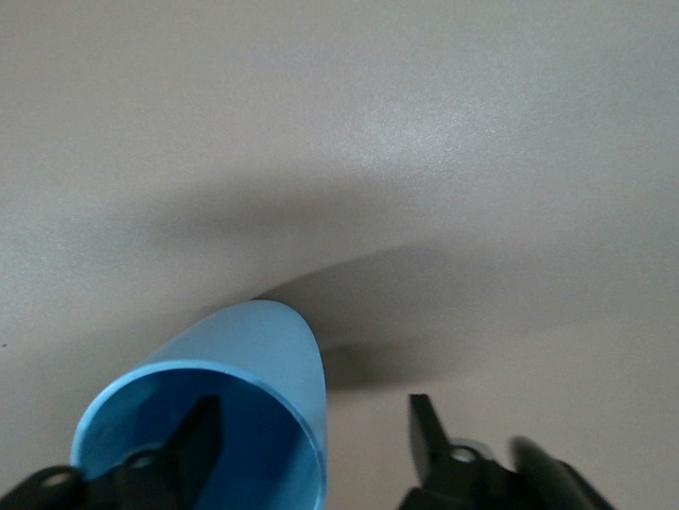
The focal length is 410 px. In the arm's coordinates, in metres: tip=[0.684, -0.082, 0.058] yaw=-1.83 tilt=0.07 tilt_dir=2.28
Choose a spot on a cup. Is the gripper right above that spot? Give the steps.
Cup: at (239, 372)
Going straight down, the gripper lands at: (322, 366)
Error right in the picture ≈ -0.019 m
Error up in the picture ≈ 0.031 m
Picture right, in the arm's axes = (cos(yaw), sin(yaw)) = (cos(-1.83), sin(-1.83)) = (-0.256, -0.967)
Picture up, in the arm's axes = (-sin(yaw), cos(yaw)) = (0.967, -0.256)
Move = error right × picture right + error up × picture up = -0.019 × (-0.256, -0.967) + 0.031 × (0.967, -0.256) = (0.035, 0.010) m
Target = tip + move = (0.684, -0.082) + (0.035, 0.010) = (0.719, -0.072) m
Length of the move = √(0.035² + 0.010²) = 0.036 m
Lined up (within 0.02 m)? 0.036 ≥ 0.02, so no
